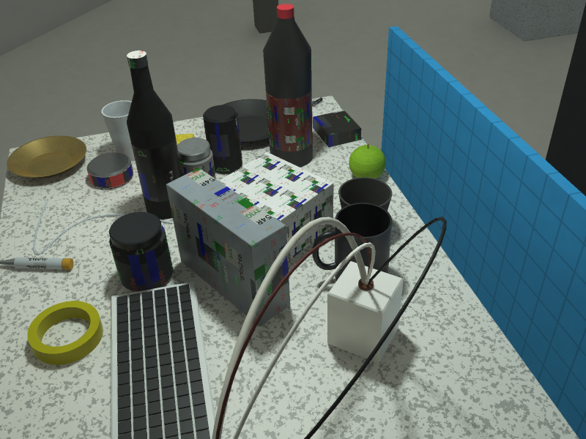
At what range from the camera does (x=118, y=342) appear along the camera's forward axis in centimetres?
89.9

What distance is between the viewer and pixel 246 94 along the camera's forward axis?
10.617 feet

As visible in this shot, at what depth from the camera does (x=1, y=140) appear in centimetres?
295.6

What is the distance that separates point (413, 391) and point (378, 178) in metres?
0.497

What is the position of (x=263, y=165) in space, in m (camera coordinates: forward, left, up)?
(1.100, 0.052, 0.094)

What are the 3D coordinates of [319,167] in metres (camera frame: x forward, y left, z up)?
(1.261, -0.052, 0.105)

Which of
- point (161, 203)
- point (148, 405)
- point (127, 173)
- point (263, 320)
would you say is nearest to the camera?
point (148, 405)

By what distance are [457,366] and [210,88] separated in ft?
8.805

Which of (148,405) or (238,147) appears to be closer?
(148,405)

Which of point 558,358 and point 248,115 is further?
point 248,115

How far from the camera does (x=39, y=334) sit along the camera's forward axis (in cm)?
92.3

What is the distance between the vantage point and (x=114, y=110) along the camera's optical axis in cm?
128.1

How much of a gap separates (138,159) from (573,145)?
1503 millimetres

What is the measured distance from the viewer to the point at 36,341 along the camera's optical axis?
89.6 centimetres

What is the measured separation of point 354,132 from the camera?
51.93 inches

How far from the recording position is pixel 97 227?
1.132 m

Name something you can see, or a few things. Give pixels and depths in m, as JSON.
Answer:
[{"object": "bottle", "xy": [288, 90], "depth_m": 1.153}]

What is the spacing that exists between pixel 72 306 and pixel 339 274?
1.340 ft
